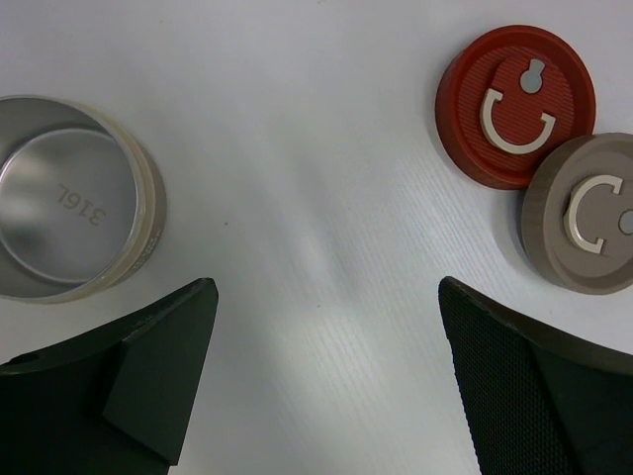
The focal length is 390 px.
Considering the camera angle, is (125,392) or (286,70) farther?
(286,70)

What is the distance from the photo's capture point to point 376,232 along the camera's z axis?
27.9 centimetres

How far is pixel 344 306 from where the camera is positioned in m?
0.276

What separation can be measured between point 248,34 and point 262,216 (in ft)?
0.419

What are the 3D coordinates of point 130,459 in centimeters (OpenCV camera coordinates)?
(-4.4, 5.1, 8.8)

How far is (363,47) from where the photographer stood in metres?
0.278

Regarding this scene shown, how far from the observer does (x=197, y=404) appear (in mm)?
264

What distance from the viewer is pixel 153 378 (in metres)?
0.099

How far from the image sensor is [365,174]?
0.911ft

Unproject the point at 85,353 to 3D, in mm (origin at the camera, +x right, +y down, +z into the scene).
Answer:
(-48, 24, 78)

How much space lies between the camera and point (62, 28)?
254 millimetres

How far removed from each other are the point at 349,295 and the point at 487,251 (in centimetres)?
10.9

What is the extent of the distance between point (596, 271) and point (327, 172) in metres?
0.209

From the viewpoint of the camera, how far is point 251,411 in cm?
26.8

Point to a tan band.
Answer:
(69, 198)

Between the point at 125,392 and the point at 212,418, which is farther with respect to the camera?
the point at 212,418

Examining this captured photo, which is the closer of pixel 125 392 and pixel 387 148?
pixel 125 392

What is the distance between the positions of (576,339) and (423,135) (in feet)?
0.722
